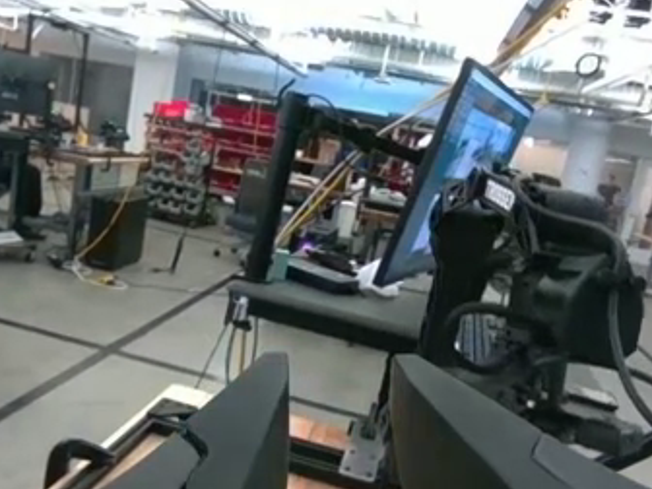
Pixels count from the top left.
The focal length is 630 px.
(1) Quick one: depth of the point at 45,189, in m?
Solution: 4.463 m
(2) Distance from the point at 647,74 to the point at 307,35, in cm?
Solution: 265.3 cm
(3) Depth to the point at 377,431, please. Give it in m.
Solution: 0.969 m
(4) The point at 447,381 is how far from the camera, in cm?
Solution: 9.3 cm
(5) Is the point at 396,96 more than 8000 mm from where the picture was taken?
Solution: no
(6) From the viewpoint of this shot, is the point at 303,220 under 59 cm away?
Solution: no
